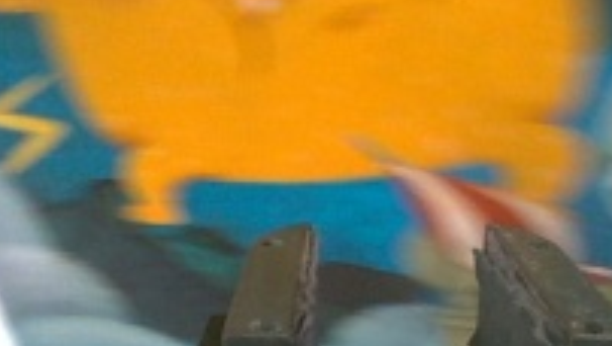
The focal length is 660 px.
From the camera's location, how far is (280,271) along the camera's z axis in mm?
85

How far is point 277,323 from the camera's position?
72 mm

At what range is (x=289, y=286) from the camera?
8.1 centimetres

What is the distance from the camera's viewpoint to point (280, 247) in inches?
3.63

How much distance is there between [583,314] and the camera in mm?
72
